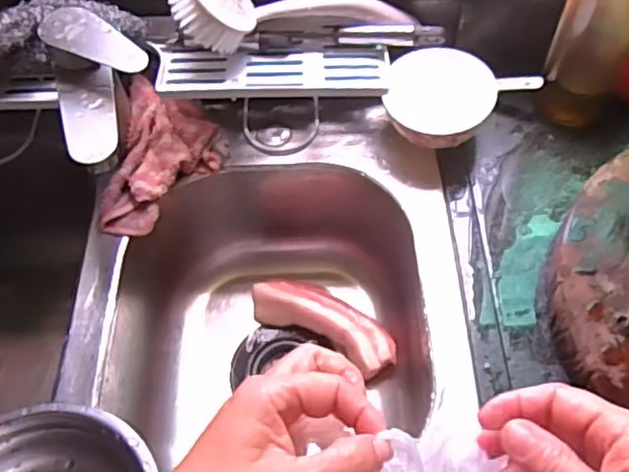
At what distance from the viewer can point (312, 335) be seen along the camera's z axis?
26.55 inches

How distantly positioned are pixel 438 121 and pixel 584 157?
165 millimetres

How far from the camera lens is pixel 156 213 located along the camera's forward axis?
580 millimetres

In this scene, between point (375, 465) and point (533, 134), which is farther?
point (533, 134)

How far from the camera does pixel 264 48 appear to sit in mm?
569

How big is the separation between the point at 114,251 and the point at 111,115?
5.16 inches

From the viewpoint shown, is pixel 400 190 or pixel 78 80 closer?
pixel 78 80

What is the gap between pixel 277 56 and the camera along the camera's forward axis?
1.886 ft

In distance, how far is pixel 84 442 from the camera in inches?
18.53

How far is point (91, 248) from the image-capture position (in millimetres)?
560

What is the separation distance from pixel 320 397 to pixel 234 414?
1.66 inches

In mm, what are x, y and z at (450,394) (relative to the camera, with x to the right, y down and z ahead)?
(106, 122, 480)

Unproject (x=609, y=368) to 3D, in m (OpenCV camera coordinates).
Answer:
(0.215, 0.097, 0.441)

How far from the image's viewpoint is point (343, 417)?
311 mm

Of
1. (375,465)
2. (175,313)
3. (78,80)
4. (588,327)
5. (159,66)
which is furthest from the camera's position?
(175,313)

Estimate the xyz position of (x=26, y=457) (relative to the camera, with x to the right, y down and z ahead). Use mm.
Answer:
(-199, 153, 461)

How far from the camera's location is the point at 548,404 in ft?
1.029

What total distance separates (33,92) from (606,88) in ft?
1.759

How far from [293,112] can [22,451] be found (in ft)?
1.210

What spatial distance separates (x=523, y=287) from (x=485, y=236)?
0.190ft

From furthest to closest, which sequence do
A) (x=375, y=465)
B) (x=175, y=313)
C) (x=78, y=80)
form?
1. (x=175, y=313)
2. (x=78, y=80)
3. (x=375, y=465)

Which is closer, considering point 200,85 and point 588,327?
point 588,327

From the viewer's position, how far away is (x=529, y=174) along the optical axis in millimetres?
583
